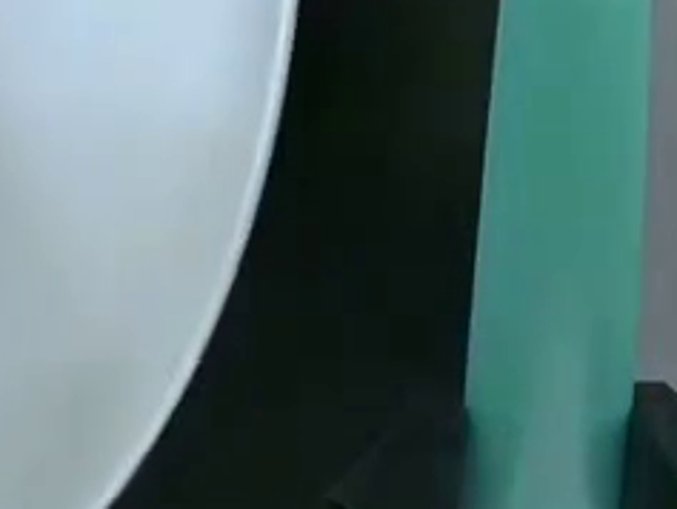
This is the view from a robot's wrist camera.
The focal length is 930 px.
### Report the point-to-point distance between the point at x=15, y=418 and the point at x=401, y=147. In meters, please. No need to be exact. Digits only.
0.07

### how far away is the point at x=15, y=418 from the camera in this shot
In meters, please. No need to be exact. Digits only.
0.15

### How far away from the viewer does the point at x=412, y=275 sit? In meters, please. No need to be exact. Digits only.
0.13

